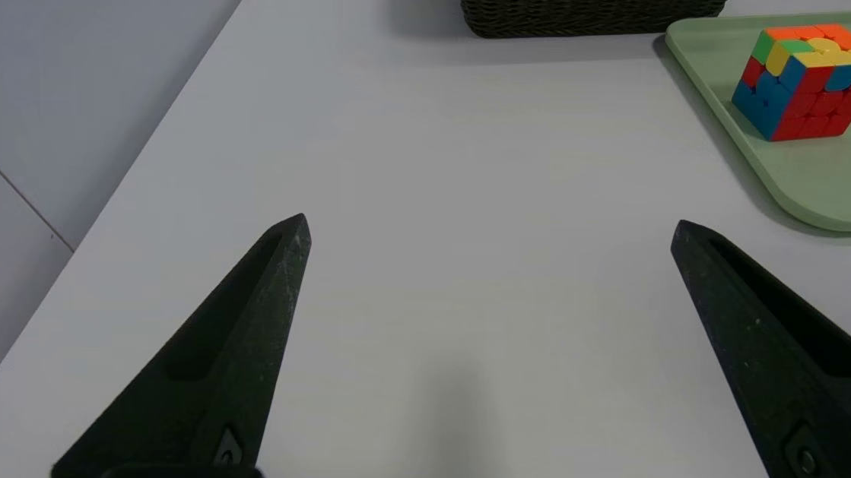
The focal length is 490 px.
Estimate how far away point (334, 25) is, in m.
0.49
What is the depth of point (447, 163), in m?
0.34
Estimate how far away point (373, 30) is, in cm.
48.3
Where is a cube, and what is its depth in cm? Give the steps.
Location: (808, 79)
Edge pixels: (764, 140), (842, 25)
Size in pixels = √((842 - 764)² + (140 - 25)²) = 139 px
Real size ≈ 9.1 cm
Depth = focal length × real size / size in pixels = 490 × 9.1 / 139 = 32.1 cm
